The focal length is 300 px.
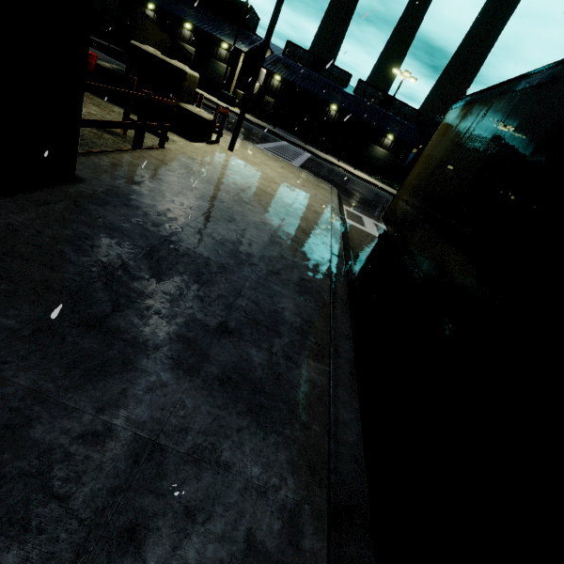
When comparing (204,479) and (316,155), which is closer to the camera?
(204,479)

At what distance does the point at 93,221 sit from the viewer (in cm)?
373

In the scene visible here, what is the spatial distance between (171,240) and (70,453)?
9.43ft

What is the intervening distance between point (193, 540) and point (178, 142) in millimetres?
10223

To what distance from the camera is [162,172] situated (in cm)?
621

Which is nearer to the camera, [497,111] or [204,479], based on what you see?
[204,479]

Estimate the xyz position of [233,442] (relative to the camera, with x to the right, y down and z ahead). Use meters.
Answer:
(-0.35, 1.15, 2.18)

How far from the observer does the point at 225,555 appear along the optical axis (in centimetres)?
165

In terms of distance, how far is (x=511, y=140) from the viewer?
136 inches

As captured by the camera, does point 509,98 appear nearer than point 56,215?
No

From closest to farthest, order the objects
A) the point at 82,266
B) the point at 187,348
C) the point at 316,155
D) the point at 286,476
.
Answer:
the point at 286,476, the point at 187,348, the point at 82,266, the point at 316,155

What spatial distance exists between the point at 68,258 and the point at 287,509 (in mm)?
2949

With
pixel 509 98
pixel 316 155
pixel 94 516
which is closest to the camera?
pixel 94 516

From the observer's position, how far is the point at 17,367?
2.00 meters

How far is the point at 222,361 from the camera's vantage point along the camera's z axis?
2.76 metres

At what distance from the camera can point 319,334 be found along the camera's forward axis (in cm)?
377

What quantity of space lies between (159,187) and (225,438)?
15.5 feet

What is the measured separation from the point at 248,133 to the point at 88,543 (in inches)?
914

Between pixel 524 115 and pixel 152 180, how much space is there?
5.66m

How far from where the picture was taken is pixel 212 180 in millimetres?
7292

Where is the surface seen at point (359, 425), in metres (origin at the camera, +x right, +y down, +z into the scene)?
(0.72, 1.32, 2.78)

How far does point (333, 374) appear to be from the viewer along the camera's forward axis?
3212 mm

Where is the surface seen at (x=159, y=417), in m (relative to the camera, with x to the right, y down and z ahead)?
(-0.85, 0.94, 2.11)
